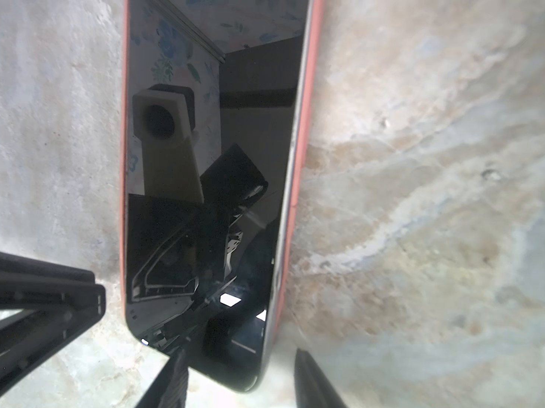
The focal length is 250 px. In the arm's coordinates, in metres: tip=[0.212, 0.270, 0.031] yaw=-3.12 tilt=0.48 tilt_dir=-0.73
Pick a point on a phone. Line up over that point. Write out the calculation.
Phone: pixel (208, 221)
Going straight down, the gripper lands at: (245, 352)
Error right in the picture ~ -0.017 m
Error up in the picture ~ 0.049 m
Picture right, in the arm's axes = (cos(yaw), sin(yaw)) = (cos(-3.12), sin(-3.12)) = (-1.000, -0.022)
Picture up, in the arm's axes = (-sin(yaw), cos(yaw)) = (0.022, -1.000)
Move = error right * picture right + error up * picture up = -0.017 * (-1.000, -0.022) + 0.049 * (0.022, -1.000) = (0.018, -0.049) m
New position = tip + move = (0.212, 0.270) + (0.018, -0.049) = (0.230, 0.221) m
Length of the move = sqrt(0.018**2 + (-0.049)**2) = 0.052 m
Lined up already (within 0.02 m)? 0.052 >= 0.02, so no
